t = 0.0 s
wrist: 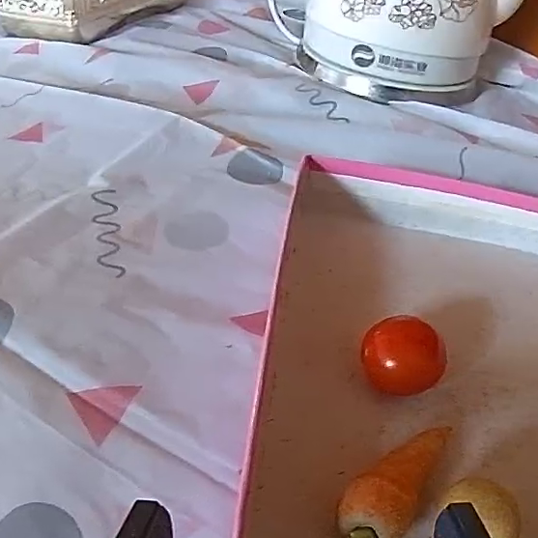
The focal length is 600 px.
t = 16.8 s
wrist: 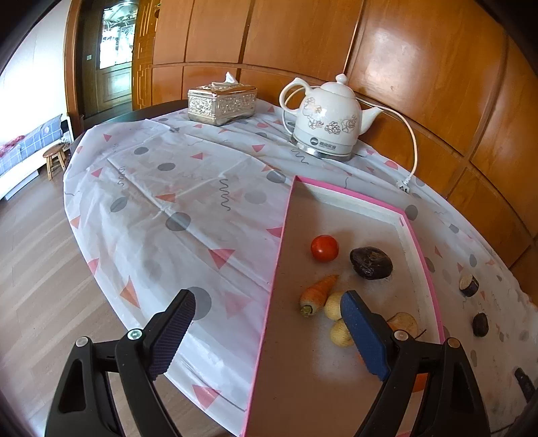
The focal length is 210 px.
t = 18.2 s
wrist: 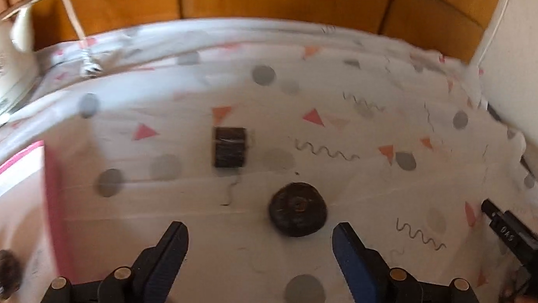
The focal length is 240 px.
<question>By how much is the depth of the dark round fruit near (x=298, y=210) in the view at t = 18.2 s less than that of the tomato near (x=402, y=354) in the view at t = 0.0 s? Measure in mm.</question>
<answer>32mm</answer>
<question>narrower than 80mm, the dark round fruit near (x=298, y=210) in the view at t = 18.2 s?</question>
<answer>Yes</answer>
